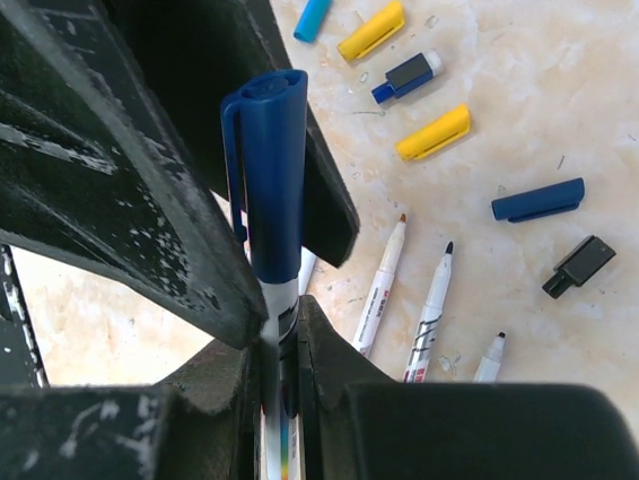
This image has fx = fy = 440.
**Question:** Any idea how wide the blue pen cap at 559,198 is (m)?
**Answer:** 0.014 meters

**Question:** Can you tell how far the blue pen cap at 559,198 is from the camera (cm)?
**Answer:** 21.4 centimeters

